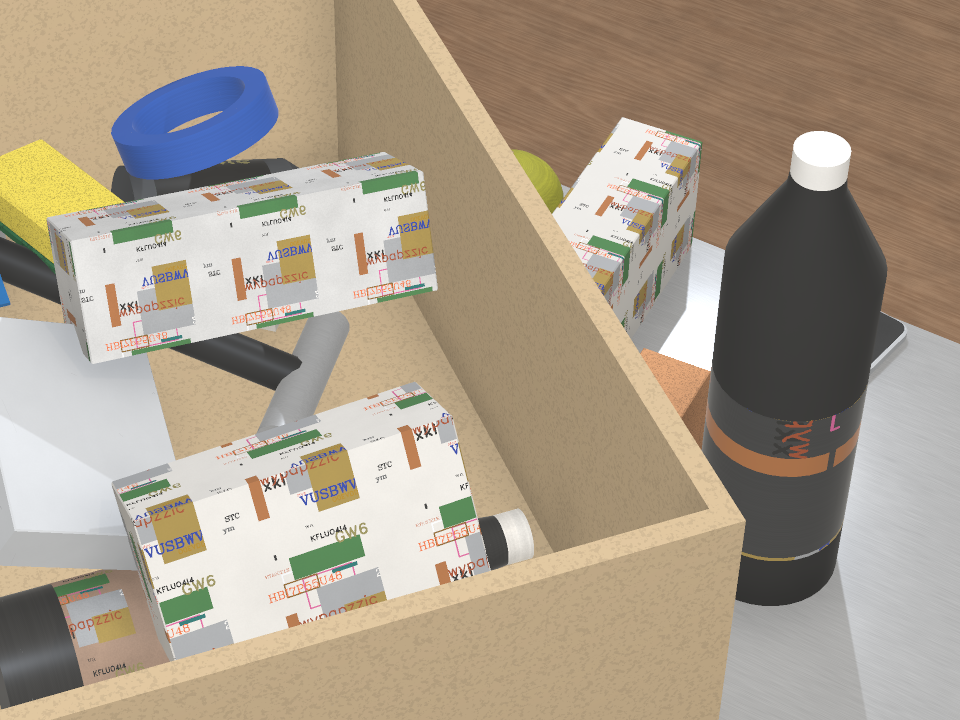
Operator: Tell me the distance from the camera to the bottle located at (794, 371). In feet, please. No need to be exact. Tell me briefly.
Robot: Approximately 4 feet.
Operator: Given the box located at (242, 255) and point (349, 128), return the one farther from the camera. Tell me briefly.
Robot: Point (349, 128).
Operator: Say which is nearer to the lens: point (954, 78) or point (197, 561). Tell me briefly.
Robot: Going with point (197, 561).
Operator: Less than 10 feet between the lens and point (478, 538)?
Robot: Yes
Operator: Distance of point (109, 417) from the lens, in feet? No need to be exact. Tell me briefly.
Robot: 4 feet from the camera.
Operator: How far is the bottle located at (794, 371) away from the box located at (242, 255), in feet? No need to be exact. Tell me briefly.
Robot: I'd say 1 foot.
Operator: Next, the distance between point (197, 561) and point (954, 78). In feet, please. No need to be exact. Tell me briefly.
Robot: Just about 8 feet.
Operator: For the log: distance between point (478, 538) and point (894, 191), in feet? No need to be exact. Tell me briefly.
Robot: It's about 7 feet.
